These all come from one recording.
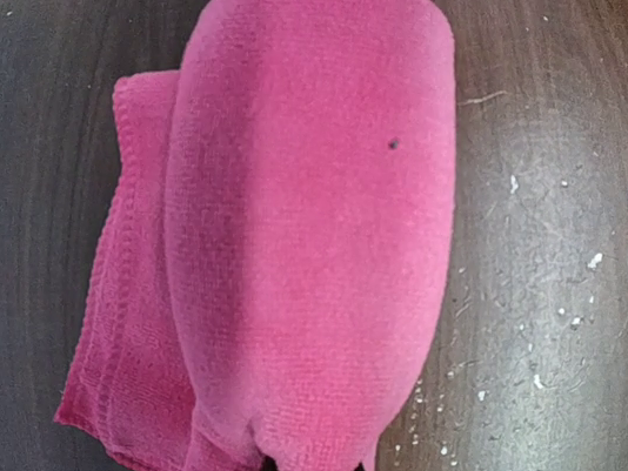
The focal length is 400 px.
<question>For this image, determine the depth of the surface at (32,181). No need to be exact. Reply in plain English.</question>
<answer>It's 154 mm away.</answer>
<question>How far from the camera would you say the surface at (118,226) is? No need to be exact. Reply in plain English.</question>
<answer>Looks like 127 mm.</answer>
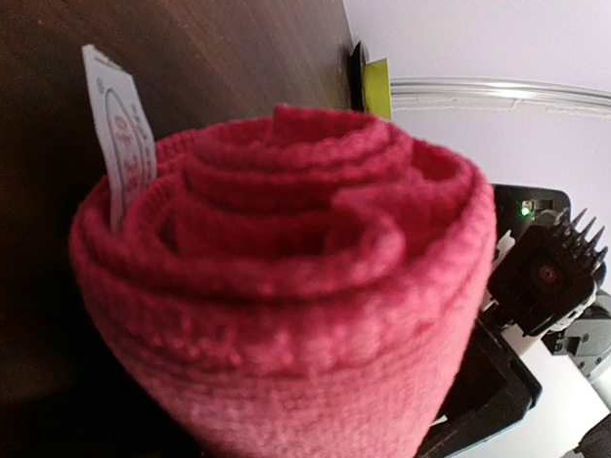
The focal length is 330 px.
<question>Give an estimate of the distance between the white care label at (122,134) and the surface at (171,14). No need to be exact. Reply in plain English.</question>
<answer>About 43 mm.</answer>
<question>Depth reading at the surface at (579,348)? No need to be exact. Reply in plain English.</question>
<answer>Its depth is about 160 mm.</answer>
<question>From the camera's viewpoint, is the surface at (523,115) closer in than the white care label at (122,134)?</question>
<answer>No</answer>
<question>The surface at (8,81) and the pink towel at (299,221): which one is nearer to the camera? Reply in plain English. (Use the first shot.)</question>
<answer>That's the pink towel at (299,221).</answer>
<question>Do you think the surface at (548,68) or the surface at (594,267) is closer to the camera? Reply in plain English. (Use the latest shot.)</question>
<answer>The surface at (594,267), it seems.</answer>
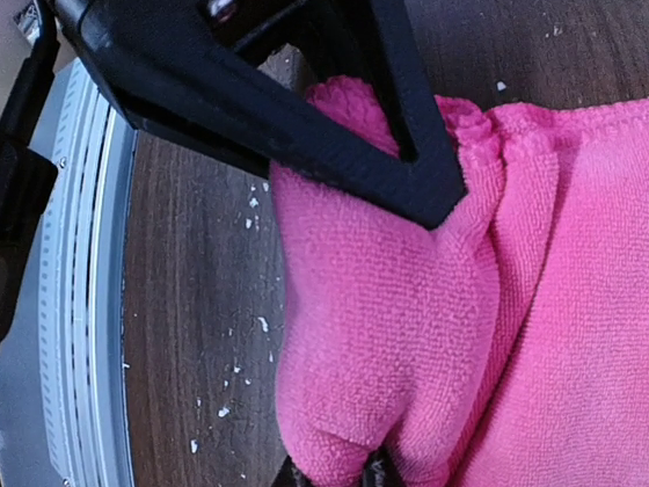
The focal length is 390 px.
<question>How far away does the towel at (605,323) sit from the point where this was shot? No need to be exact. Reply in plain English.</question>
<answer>Estimated at 78 mm.</answer>
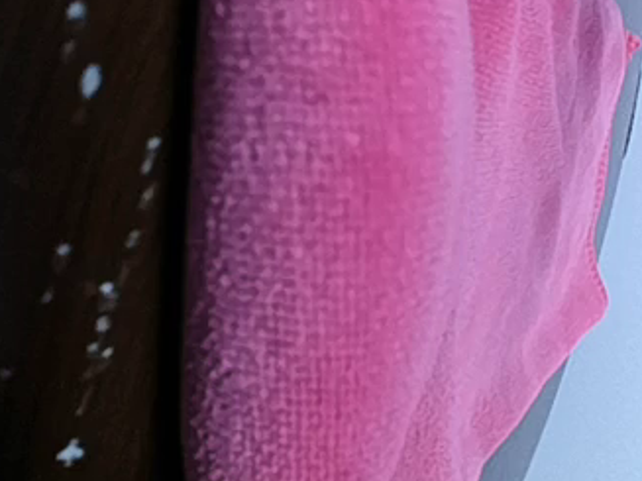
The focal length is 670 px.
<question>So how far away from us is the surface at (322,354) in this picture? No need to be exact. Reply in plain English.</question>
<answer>I'd estimate 66 mm.</answer>
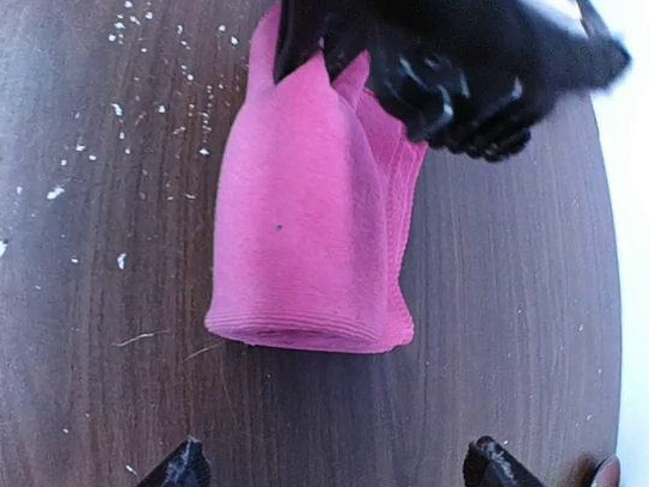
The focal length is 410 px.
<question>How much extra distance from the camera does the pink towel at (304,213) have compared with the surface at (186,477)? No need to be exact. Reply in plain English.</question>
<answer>Something like 54 mm.</answer>
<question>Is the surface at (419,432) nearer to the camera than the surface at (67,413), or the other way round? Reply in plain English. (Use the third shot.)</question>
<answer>The nearer one is the surface at (419,432).</answer>
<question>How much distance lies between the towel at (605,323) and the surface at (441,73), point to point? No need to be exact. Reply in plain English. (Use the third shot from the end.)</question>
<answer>Around 89 mm.</answer>
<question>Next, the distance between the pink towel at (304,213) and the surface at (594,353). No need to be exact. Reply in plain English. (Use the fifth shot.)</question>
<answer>424 mm or so.</answer>
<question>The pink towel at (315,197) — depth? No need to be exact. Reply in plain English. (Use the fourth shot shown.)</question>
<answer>Somewhere near 63 mm.</answer>
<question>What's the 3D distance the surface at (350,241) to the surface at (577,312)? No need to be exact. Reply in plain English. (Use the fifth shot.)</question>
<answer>346 mm</answer>
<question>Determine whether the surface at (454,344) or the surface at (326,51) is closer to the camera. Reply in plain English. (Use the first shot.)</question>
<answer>the surface at (326,51)</answer>
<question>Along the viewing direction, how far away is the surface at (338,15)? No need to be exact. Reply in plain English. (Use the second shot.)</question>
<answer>It's about 392 mm away.</answer>
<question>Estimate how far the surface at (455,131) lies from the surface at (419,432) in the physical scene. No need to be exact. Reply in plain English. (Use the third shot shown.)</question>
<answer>Somewhere around 71 mm.</answer>
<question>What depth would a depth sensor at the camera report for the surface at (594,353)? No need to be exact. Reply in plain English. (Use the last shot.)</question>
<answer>Looks like 381 mm.</answer>
